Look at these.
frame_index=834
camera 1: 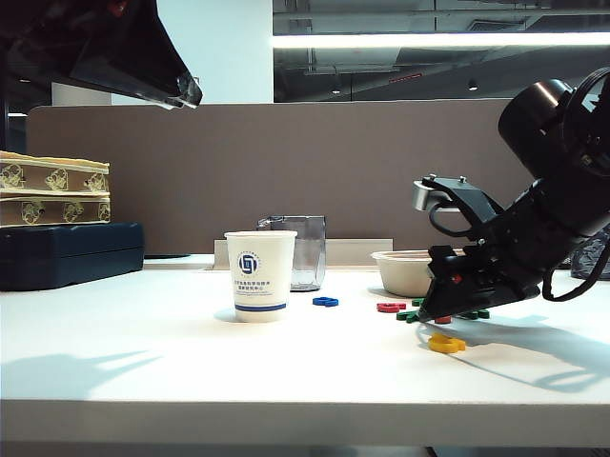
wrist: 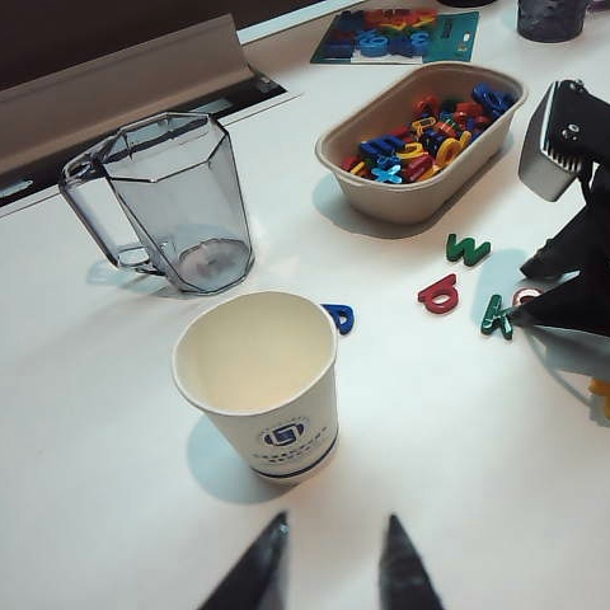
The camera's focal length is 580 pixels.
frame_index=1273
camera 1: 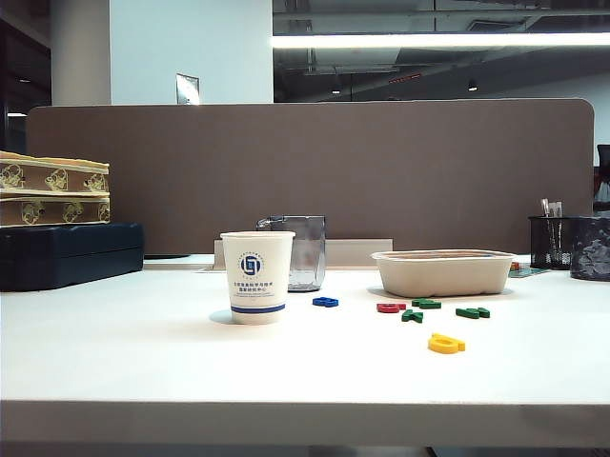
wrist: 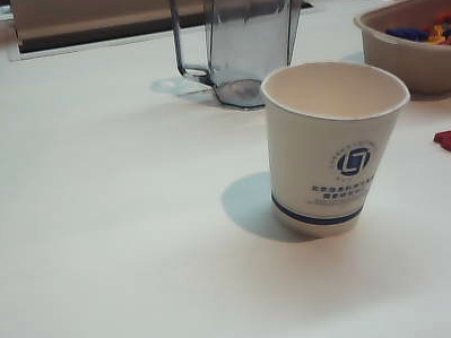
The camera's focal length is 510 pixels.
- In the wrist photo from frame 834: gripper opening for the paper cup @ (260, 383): 9.6 centimetres.
